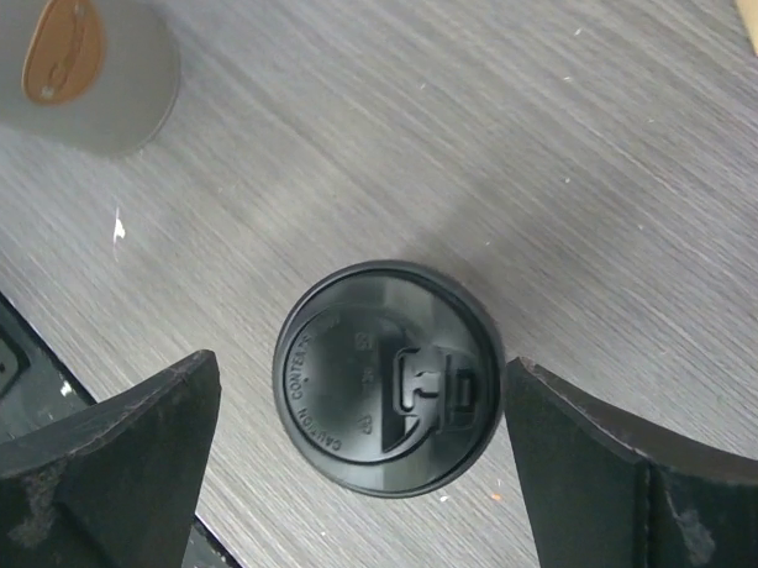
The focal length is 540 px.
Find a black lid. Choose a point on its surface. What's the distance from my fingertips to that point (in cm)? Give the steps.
Where the fingertips would meet: pixel (359, 368), depth ≈ 14.9 cm
Black lid: pixel (389, 351), depth ≈ 18.8 cm
Ahead = object depth − fingertip depth = 18.8 − 14.9 = 3.9 cm
Right of the fingertips ≈ 1.0 cm
Down from the fingertips ≈ -0.1 cm
Distance = √(ahead² + right² + down²) = √(3.9² + 1.0² + (-0.1)²) = 4.0 cm
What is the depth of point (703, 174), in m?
0.27
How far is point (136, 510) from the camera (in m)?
0.10
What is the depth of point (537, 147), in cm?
28.8
